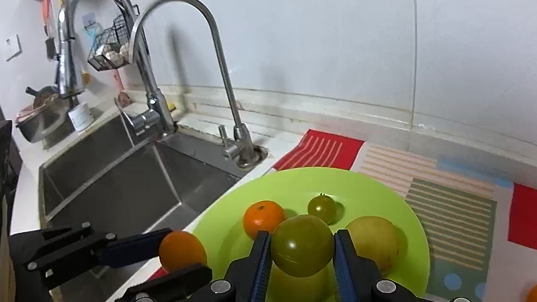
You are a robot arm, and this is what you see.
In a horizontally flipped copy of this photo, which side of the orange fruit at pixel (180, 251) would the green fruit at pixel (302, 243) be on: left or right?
Left.
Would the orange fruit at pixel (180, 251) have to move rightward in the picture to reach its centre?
Yes.
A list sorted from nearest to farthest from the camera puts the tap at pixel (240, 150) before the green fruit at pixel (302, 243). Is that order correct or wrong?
Wrong.
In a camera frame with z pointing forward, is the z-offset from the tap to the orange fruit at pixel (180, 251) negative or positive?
Negative.
